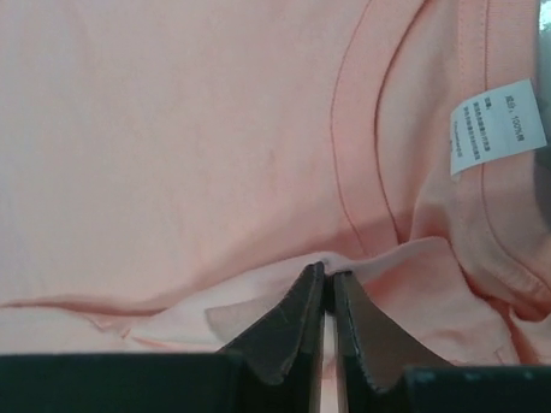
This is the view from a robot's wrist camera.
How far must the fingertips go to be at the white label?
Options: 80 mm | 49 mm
80 mm
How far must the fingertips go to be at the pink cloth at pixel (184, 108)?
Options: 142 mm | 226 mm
142 mm
